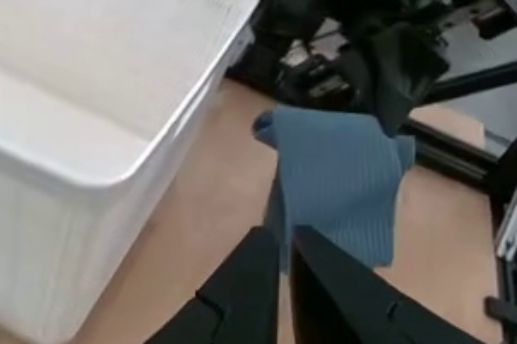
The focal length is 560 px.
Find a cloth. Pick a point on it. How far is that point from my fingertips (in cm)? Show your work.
Where the fingertips would meet: at (278, 245), depth ≈ 11.0 cm
Cloth: at (343, 165), depth ≈ 37.8 cm
Forward = object depth - fingertip depth = 37.8 - 11.0 = 26.8 cm
Right of the fingertips ≈ 6.9 cm
Down from the fingertips ≈ -0.7 cm
Straight-line distance = √(forward² + right² + down²) = √(26.8² + 6.9² + (-0.7)²) = 27.7 cm
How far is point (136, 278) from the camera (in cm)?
50.0
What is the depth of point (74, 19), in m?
0.571
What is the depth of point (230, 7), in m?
0.514
